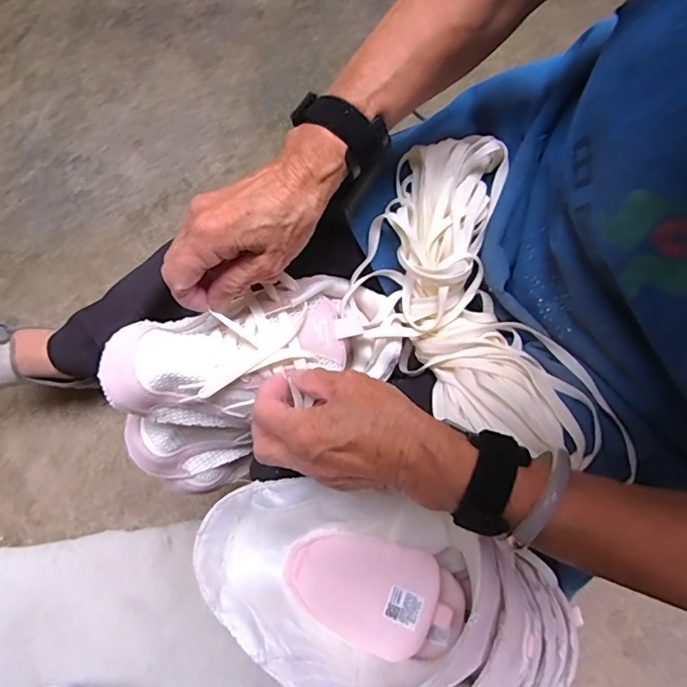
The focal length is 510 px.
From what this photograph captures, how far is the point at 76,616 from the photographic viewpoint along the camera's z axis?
0.69 meters

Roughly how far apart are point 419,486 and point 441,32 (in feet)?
0.89

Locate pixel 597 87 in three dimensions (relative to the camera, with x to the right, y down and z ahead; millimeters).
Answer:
(148, -150, 300)

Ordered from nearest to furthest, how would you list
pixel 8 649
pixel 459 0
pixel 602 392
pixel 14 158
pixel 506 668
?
pixel 459 0, pixel 506 668, pixel 602 392, pixel 8 649, pixel 14 158

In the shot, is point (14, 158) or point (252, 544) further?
point (14, 158)

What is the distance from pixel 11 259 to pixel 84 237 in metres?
0.12

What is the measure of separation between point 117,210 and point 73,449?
1.230ft

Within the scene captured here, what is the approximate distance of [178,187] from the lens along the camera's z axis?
0.83 m

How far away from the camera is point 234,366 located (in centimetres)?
37.6

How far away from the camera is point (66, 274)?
2.620 ft

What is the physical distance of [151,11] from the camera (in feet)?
2.95

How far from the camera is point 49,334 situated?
661 mm

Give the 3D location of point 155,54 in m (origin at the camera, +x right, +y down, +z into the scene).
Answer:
(-0.324, -0.498, 0.882)

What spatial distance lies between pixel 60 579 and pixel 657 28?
854mm

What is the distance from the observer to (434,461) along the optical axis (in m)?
0.29

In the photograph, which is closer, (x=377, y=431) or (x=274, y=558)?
(x=377, y=431)

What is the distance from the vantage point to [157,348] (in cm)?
37.1

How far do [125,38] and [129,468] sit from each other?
0.73 meters

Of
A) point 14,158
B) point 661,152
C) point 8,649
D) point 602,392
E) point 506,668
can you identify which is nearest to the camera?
point 661,152

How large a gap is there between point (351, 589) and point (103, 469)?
499 mm

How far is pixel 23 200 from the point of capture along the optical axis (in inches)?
32.30

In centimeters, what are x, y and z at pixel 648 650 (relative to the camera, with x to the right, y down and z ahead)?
(42.8, 43.1, 71.9)

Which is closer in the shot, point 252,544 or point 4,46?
point 252,544
